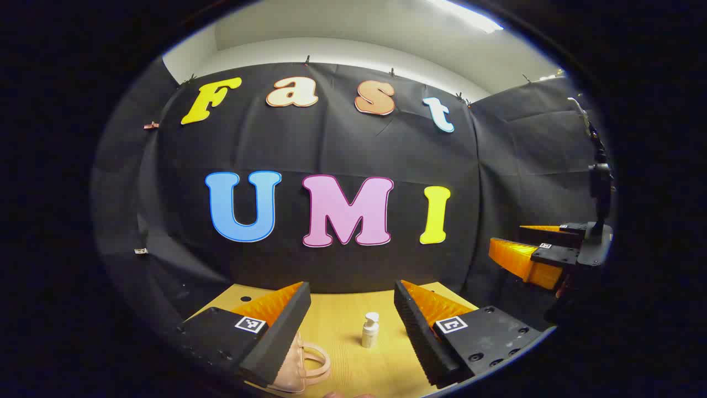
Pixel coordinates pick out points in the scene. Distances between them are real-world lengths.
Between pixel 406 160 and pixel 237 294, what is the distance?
1.057 m

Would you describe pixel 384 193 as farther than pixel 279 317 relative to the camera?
Yes

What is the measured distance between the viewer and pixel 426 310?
0.087 m

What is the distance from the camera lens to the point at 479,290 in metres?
0.706

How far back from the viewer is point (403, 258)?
0.740 meters

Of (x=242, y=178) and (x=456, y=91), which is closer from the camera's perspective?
(x=242, y=178)

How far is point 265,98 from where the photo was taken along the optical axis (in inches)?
24.14

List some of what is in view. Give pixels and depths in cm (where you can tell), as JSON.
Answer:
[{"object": "white pump bottle", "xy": [370, 330], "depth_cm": 35.1}, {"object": "wooden table", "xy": [342, 365]}, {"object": "pink suitcase", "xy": [301, 365]}]

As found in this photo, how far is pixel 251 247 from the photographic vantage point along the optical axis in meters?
0.640

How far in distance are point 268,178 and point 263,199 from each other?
3.69 inches

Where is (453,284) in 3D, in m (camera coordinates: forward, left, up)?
(0.788, -0.535, -0.519)

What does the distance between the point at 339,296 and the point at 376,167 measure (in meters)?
0.675

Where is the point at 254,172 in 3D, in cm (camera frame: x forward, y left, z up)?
(61.2, 40.5, 13.3)

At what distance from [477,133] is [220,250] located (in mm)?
1555

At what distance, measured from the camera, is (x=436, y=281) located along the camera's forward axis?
2.560 ft

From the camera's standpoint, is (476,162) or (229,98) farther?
(476,162)

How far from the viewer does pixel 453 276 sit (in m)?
0.786

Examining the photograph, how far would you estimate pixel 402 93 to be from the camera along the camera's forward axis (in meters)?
0.753
